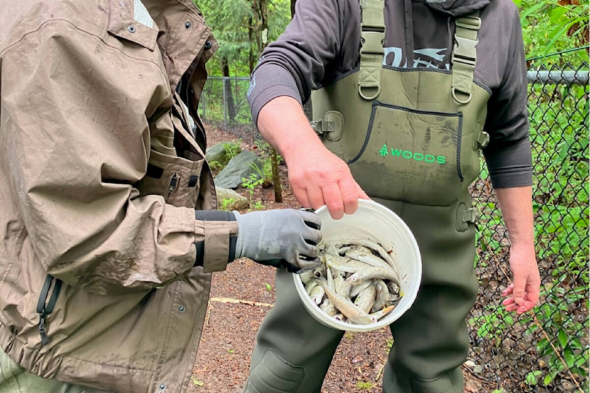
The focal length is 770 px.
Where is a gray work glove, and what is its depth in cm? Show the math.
Pixel: (279, 238)
Endpoints: (238, 232), (316, 244)
Size in the image = sqrt((316 - 238)^2 + (244 - 232)^2) = 79 px
True size ≈ 12.9 cm
Depth = focal length * true size / size in the image = 770 * 12.9 / 79 = 125.7 cm
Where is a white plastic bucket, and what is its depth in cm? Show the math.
Pixel: (388, 239)
Endpoints: (359, 330), (381, 205)
Size in the image = sqrt((381 - 359)^2 + (330 - 205)^2) = 127 px
True size ≈ 22.7 cm
Depth = focal length * true size / size in the image = 770 * 22.7 / 127 = 137.6 cm
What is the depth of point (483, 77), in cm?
148.2
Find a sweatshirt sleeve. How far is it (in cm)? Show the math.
Pixel: (511, 118)
Endpoints: (507, 186), (511, 2)
Size in the image = sqrt((511 - 507)^2 + (186 - 2)^2) = 184 px
True size ≈ 39.2 cm
Depth = focal length * true size / size in the image = 770 * 39.2 / 184 = 164.0 cm
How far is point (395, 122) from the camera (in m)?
1.467
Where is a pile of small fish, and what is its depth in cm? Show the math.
Pixel: (354, 280)
Endpoints: (301, 273), (402, 293)
Size in the image = sqrt((402 - 301)^2 + (293 - 273)^2) = 103 px
True size ≈ 18.3 cm
Depth = focal length * true size / size in the image = 770 * 18.3 / 103 = 136.8 cm
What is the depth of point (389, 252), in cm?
142.6
